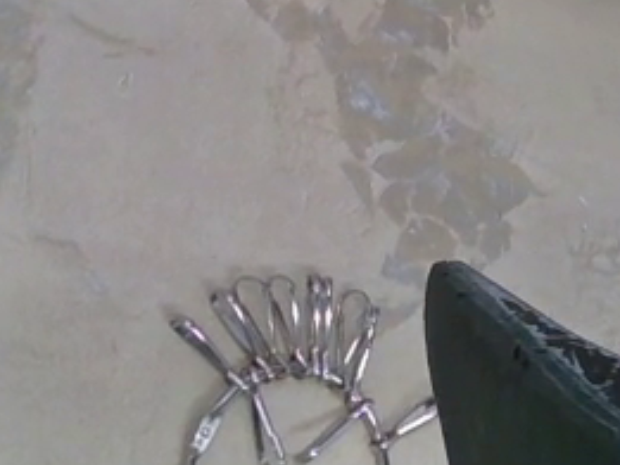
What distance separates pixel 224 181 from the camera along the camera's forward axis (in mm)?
350

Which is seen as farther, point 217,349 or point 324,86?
point 324,86

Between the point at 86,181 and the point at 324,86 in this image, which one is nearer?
the point at 86,181

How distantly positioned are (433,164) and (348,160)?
0.043 m

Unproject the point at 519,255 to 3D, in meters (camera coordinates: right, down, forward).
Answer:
(0.090, 0.009, 0.415)

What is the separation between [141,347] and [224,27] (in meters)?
0.128

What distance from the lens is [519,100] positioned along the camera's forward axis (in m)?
0.429

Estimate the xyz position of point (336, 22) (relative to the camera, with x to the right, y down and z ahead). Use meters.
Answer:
(0.011, -0.089, 0.386)

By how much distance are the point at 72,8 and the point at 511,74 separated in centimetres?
20.6

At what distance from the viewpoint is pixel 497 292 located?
134mm

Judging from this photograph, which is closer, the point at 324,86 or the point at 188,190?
the point at 188,190

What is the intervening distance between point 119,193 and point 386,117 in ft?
0.403

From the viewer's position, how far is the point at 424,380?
0.382m

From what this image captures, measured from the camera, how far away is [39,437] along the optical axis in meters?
0.304

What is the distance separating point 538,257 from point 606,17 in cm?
13.5

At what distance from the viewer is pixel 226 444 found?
0.337 m

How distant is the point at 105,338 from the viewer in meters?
0.319

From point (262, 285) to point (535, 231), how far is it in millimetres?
139

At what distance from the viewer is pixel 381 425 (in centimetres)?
36.9

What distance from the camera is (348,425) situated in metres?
0.361

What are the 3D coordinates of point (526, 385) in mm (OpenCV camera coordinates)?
(24, 17, 107)
